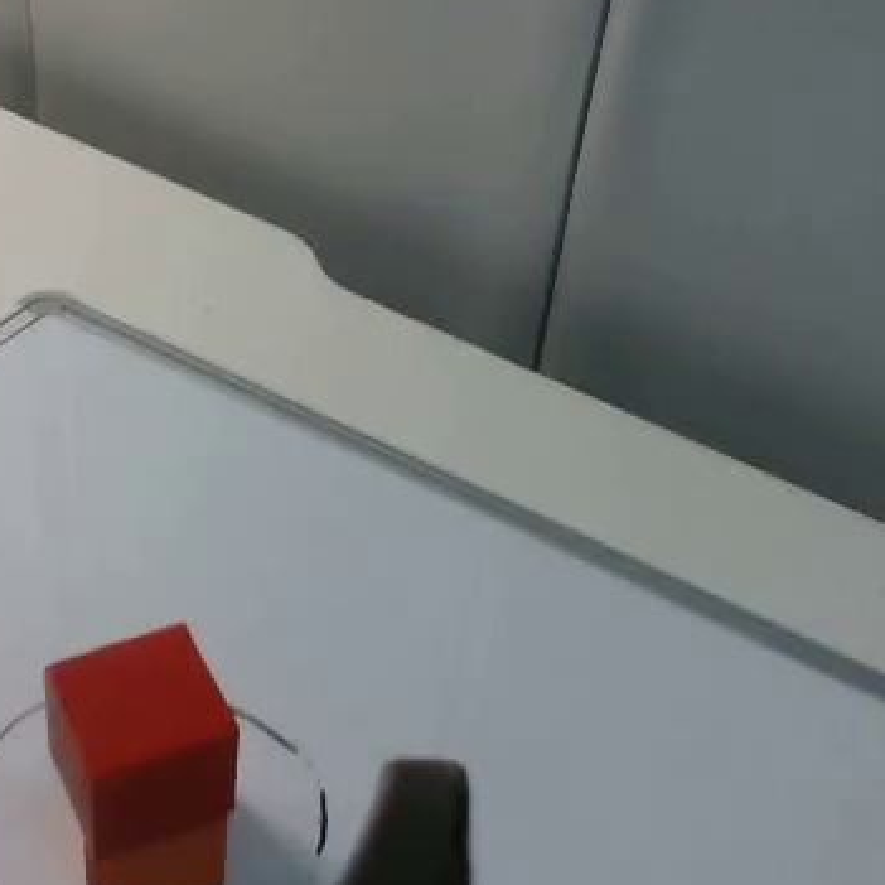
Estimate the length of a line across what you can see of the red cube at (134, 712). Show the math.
Real size ≈ 6.6 cm
Edges: (112, 646), (176, 832)
Apparent size = sqrt((176 - 112)^2 + (832 - 646)^2) = 197 px
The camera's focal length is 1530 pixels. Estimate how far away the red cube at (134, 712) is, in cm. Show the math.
Depth = focal length * real size / apparent size = 1530 * 6.6 / 197 = 51.3 cm
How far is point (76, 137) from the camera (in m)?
1.033
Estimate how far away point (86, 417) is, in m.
0.752
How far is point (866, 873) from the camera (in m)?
0.601
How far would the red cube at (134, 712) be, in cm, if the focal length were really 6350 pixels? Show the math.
Depth = focal length * real size / apparent size = 6350 * 6.6 / 197 = 212.7 cm
